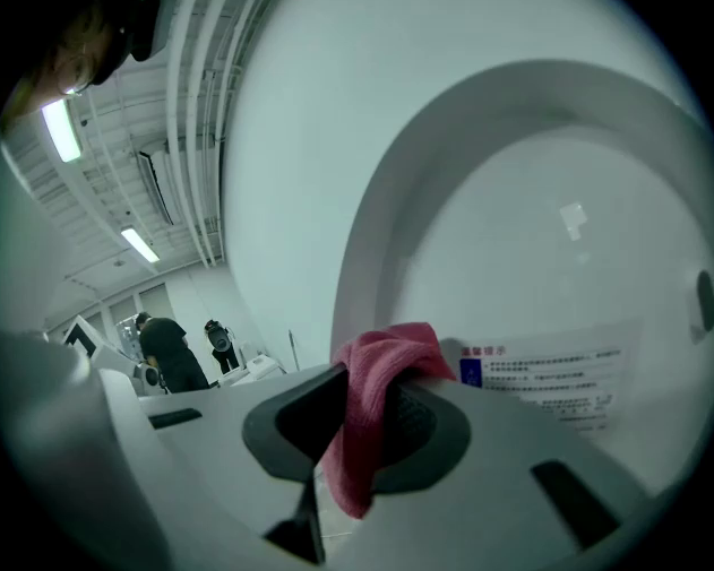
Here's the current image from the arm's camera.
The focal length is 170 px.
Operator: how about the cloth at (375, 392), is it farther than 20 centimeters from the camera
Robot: No
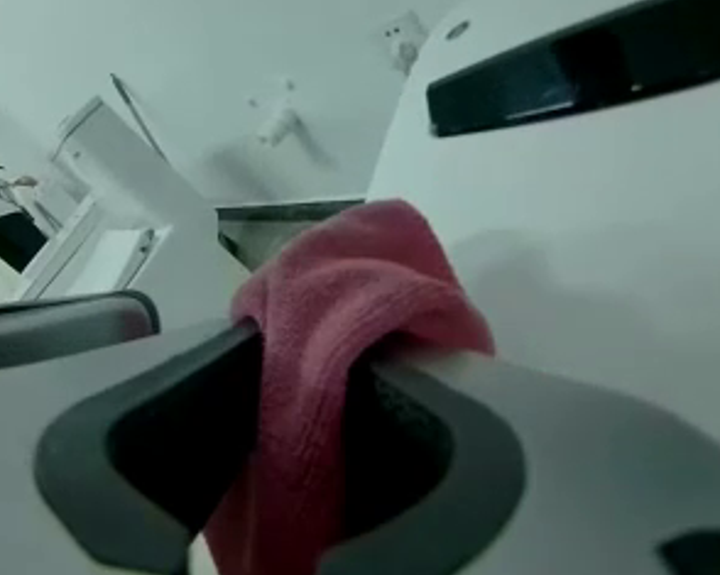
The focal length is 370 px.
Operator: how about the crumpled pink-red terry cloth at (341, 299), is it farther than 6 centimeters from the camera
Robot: Yes
